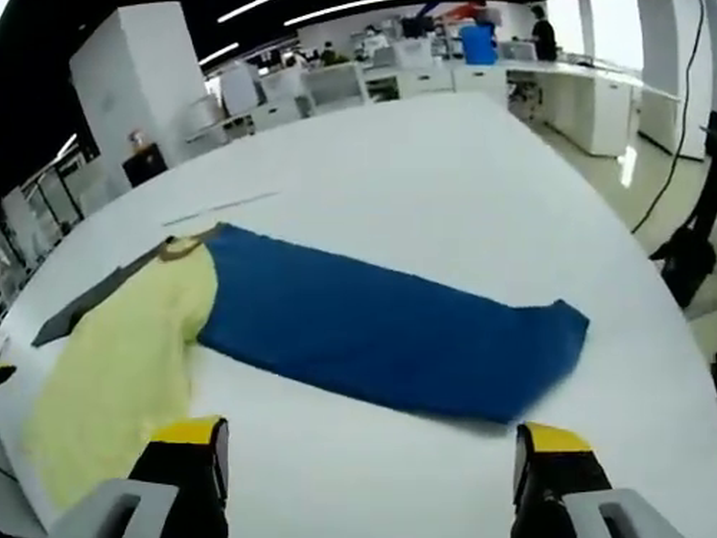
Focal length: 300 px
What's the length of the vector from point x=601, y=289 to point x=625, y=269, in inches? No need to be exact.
2 inches
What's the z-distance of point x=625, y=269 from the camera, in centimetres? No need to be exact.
19 centimetres
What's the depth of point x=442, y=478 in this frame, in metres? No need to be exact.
0.13 metres
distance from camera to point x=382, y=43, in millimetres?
4650 millimetres
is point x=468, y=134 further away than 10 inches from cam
yes
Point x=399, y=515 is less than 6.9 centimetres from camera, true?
no
